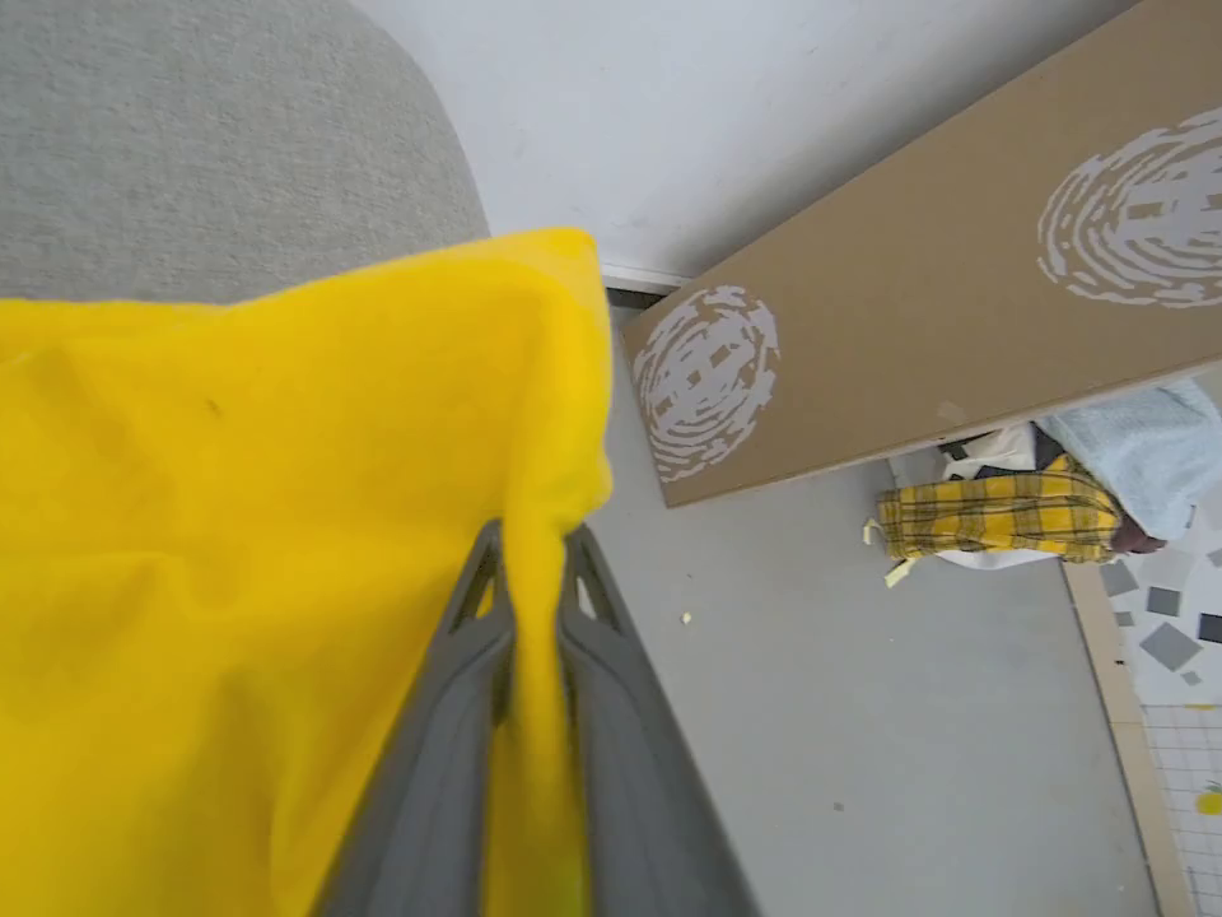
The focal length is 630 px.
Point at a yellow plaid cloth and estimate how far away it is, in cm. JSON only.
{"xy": [998, 517], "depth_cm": 87.7}
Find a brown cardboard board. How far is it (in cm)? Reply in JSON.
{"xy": [934, 293], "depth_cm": 51.4}
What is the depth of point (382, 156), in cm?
24.5
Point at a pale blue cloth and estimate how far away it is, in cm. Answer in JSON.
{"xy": [1136, 454], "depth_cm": 83.0}
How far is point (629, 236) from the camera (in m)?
0.670
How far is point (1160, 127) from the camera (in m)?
0.392
